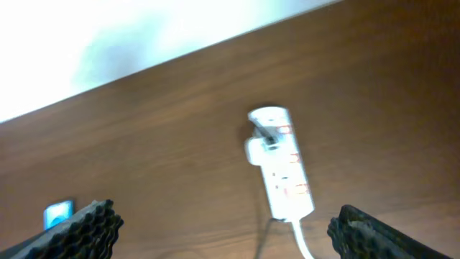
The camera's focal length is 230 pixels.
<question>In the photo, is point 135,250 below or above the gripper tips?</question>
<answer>In the photo, point 135,250 is below the gripper tips.</answer>
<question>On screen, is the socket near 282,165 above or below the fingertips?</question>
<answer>In the image, the socket near 282,165 is above the fingertips.</answer>
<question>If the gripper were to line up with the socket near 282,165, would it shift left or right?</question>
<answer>I'm going with right.</answer>
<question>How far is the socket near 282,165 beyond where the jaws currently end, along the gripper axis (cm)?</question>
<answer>Something like 28.1 centimetres.</answer>
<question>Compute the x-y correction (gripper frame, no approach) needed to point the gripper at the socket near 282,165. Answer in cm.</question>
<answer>Move 9.5 centimetres to the right and 16.2 centimetres down.</answer>
